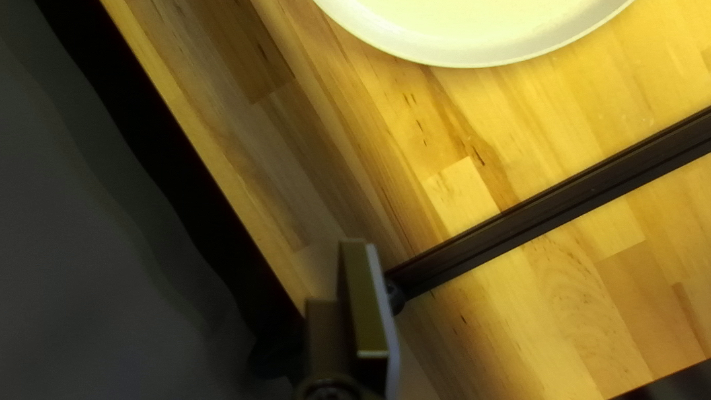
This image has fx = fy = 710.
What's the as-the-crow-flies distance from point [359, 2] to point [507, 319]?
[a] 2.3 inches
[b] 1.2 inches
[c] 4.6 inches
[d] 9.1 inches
d
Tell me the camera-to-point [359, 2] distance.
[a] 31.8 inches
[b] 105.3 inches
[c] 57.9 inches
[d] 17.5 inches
d
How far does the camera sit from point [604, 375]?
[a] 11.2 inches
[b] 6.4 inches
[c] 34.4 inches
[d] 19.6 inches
d
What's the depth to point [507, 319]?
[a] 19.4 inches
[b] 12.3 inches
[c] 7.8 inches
a
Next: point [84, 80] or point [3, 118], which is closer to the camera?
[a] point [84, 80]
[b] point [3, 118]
b
